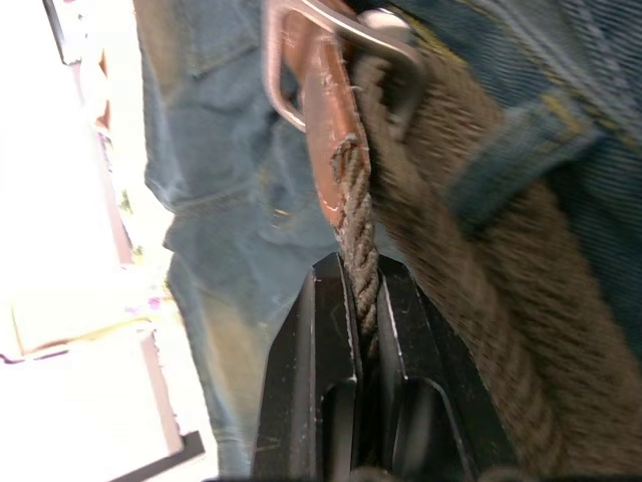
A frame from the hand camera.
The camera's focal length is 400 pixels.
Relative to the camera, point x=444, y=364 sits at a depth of 6.2 cm.
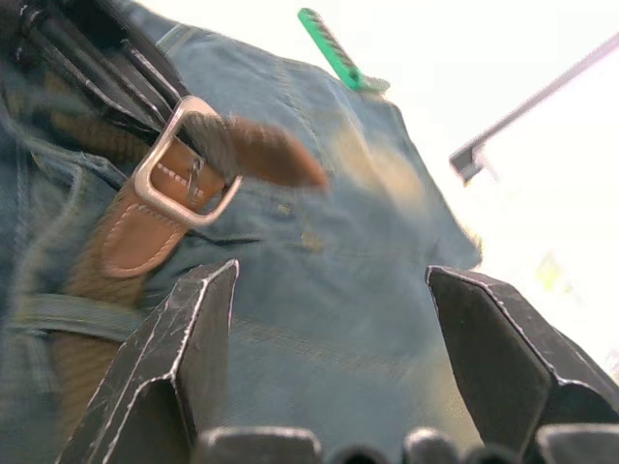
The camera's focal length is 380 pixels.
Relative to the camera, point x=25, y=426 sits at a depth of 11.7 cm.
